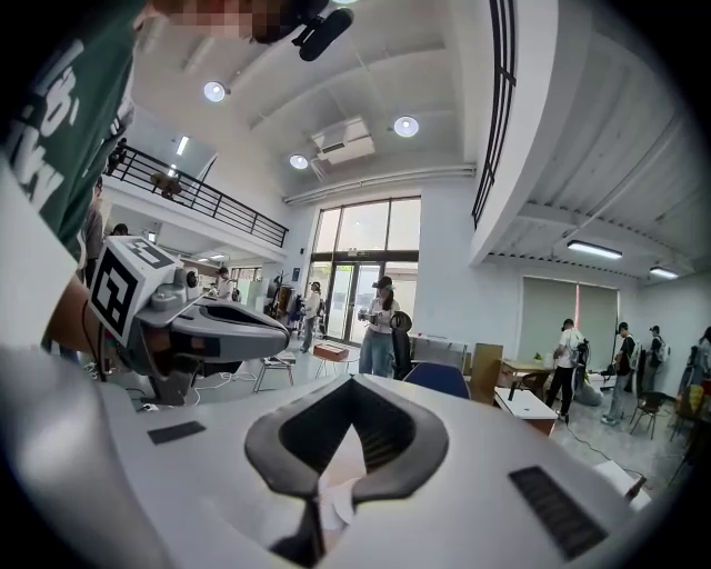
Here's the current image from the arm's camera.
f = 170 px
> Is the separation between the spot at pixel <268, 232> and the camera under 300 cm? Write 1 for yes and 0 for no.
0
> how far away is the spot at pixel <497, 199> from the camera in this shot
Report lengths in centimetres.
About 145.4 cm
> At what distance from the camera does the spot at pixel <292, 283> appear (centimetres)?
About 508.6 cm
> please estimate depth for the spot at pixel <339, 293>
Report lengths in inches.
About 187.5 in
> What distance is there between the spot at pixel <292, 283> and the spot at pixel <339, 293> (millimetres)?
About 1576 mm
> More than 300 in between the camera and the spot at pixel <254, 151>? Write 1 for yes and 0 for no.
0
